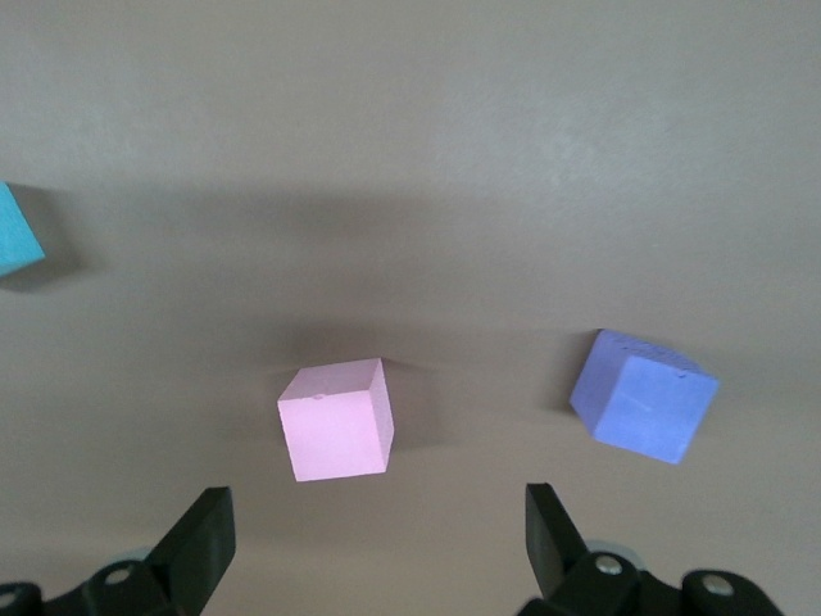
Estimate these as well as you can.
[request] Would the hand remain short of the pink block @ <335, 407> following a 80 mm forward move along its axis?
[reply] yes
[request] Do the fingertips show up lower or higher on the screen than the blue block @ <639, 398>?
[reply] In the picture, the fingertips appear lower than the blue block @ <639, 398>.
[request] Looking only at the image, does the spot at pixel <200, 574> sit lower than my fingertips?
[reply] Yes.
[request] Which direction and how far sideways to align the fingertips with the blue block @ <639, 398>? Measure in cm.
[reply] Best guess: 14.8 cm right.
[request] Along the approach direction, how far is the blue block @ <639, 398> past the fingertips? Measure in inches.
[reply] 5.2 in forward.
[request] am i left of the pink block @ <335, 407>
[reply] no
